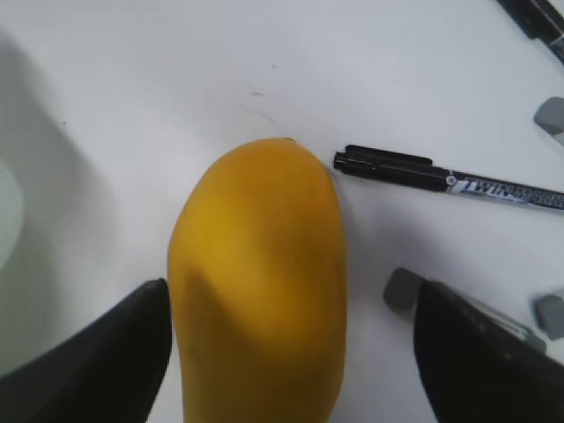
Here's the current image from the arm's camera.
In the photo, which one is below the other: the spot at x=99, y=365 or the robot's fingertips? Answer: the spot at x=99, y=365
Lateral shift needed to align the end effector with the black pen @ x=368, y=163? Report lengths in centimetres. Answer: right by 3.4 centimetres
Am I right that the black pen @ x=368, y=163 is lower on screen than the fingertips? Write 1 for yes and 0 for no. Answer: 0
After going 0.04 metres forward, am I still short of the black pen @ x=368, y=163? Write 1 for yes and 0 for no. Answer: 1
